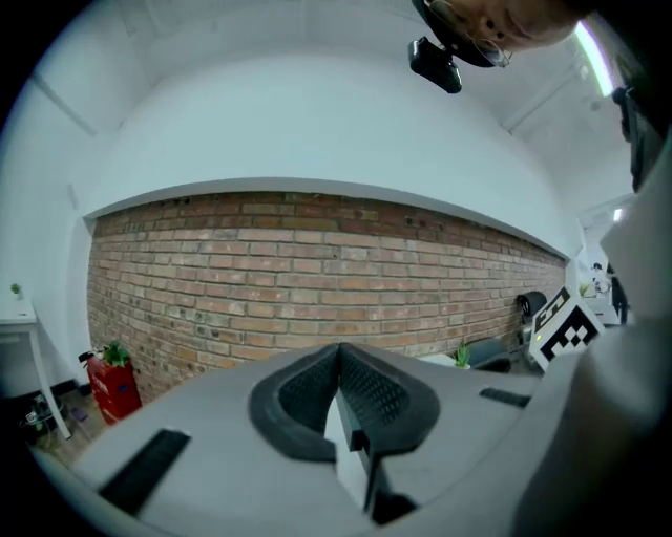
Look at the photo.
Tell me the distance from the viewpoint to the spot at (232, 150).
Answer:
46.3 centimeters
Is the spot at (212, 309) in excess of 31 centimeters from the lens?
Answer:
Yes
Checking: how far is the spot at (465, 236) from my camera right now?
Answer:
71.6 centimeters
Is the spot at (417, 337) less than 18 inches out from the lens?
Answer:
No
